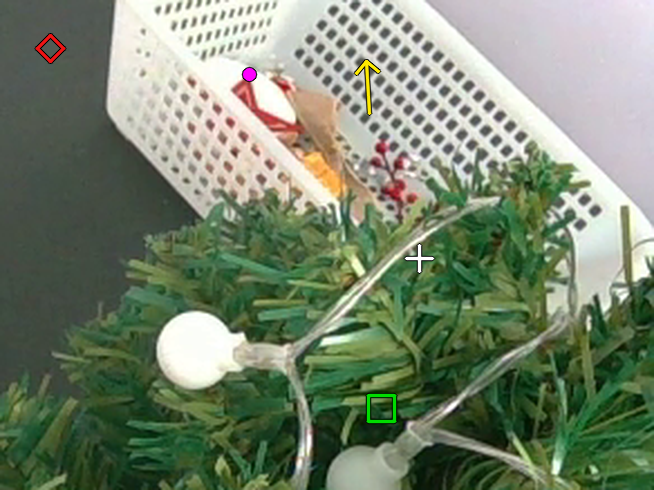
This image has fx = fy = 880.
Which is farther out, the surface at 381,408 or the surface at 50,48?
The surface at 50,48
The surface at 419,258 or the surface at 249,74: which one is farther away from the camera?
The surface at 249,74
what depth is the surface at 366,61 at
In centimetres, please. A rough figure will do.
67 cm
